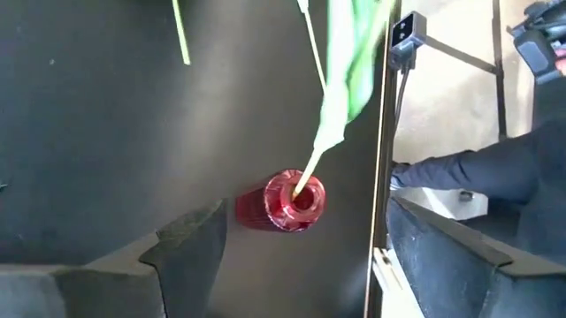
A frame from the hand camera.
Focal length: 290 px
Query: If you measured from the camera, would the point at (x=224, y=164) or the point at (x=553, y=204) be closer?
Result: The point at (x=224, y=164)
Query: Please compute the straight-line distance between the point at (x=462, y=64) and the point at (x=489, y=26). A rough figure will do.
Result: 497 mm
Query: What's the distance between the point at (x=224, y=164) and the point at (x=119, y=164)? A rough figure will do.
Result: 106 mm
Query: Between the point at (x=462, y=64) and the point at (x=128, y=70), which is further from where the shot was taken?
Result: The point at (x=462, y=64)
